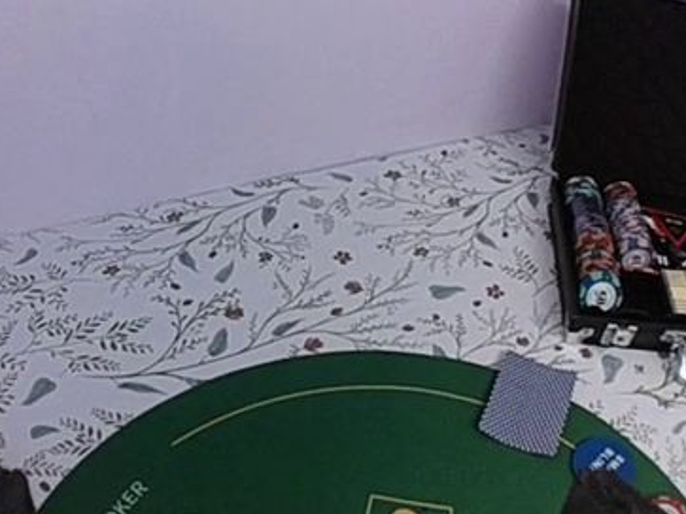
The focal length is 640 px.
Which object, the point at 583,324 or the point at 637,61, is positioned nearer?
the point at 583,324

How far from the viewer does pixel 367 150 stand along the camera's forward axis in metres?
0.71

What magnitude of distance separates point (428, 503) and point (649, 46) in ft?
1.61

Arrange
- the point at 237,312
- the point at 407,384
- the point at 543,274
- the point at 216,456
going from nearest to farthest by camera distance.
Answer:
the point at 216,456
the point at 407,384
the point at 237,312
the point at 543,274

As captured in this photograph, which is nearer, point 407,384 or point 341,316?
point 407,384

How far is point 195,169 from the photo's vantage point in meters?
0.64

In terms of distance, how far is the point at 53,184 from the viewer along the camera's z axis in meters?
0.58

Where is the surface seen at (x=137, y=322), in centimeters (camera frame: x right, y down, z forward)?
(-17.1, 5.7, 51.9)

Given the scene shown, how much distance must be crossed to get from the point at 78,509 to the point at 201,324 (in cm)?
18.9

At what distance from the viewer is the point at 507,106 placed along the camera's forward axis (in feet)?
2.48

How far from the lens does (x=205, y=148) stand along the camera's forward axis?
62.6 centimetres

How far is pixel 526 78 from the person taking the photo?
73.7cm

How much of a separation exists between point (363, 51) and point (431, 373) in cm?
32.9

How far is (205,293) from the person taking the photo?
1.798ft

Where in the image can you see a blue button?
[603,458]

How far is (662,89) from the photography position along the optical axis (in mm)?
603

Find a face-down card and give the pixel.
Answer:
(528, 401)

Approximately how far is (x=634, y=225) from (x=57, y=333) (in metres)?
0.53

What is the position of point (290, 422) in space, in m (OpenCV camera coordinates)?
(-0.037, 0.120, 0.454)
